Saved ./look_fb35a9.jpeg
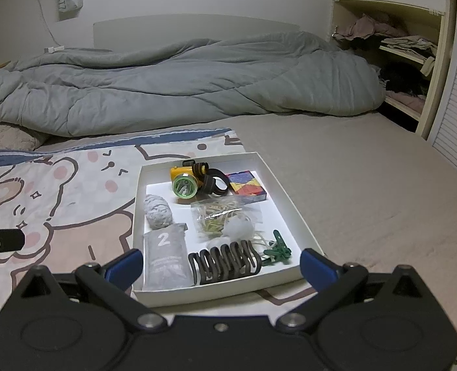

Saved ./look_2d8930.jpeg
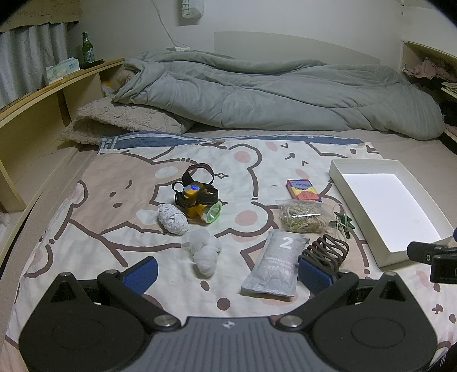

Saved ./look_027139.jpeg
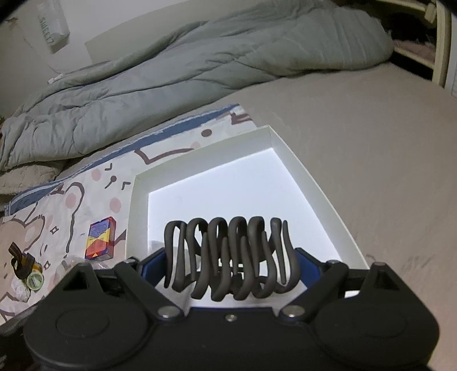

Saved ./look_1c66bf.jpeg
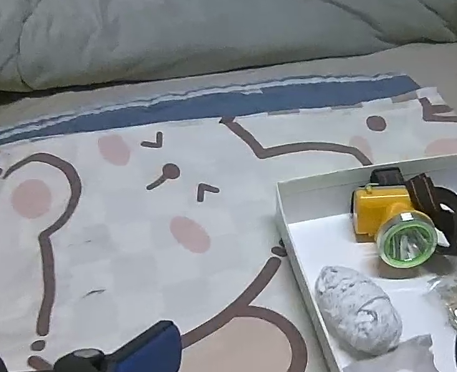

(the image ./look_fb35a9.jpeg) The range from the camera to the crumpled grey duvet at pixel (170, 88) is 79 centimeters.
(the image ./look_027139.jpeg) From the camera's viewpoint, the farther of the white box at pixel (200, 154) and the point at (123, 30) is the point at (123, 30).
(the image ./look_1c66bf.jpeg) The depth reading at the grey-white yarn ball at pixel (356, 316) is 31 centimeters.
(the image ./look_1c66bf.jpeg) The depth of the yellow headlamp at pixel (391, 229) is 35 centimeters.
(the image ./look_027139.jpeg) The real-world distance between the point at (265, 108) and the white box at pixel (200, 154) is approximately 27 centimeters.
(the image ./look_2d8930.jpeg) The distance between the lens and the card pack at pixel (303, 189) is 48 centimeters.
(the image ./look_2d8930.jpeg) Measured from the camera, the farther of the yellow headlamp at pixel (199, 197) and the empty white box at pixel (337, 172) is the empty white box.
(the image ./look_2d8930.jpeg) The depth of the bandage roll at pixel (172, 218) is 40 centimeters.
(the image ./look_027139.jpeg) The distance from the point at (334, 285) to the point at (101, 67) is 105 centimeters.
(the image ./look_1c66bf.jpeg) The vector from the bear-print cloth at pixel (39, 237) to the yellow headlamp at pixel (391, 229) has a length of 32 centimeters.
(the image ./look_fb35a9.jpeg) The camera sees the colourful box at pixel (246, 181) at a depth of 52 centimeters.
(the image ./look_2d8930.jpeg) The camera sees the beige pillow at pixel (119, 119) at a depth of 62 centimeters.
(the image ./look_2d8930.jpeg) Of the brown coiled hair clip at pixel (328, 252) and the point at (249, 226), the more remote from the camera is the point at (249, 226).
